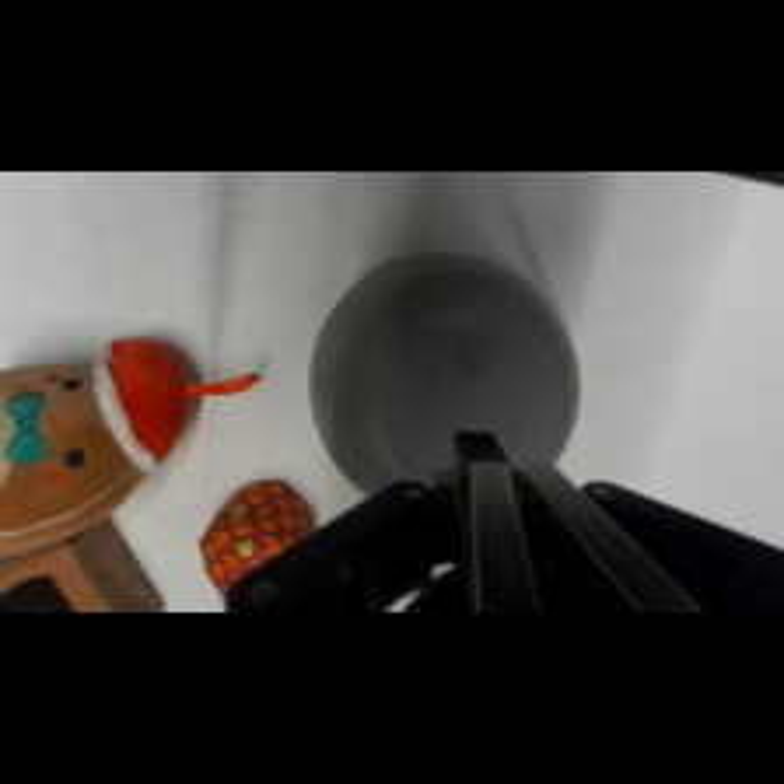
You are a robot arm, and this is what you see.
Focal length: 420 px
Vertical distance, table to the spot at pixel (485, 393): 6 cm
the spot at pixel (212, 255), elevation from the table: 0 cm
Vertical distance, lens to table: 27 cm
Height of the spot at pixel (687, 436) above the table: 0 cm
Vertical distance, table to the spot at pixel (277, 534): 4 cm
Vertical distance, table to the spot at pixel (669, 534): 19 cm
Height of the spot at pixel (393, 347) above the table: 5 cm
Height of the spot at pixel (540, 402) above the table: 6 cm
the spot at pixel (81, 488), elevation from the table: 7 cm
